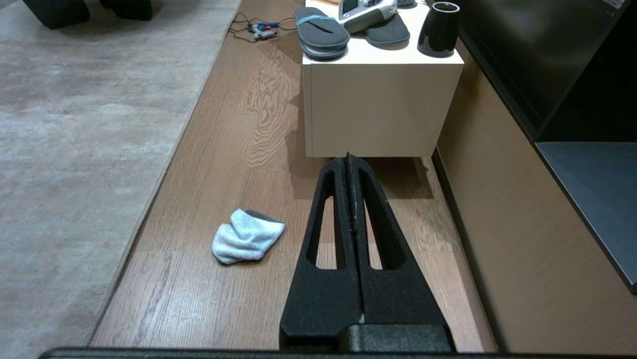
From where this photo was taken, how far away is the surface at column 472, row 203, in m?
0.83

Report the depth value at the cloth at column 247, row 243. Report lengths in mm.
823

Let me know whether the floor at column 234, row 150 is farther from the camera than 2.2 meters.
no

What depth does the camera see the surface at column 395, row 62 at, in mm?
756

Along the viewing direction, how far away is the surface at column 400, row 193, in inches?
40

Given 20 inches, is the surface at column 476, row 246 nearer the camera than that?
no

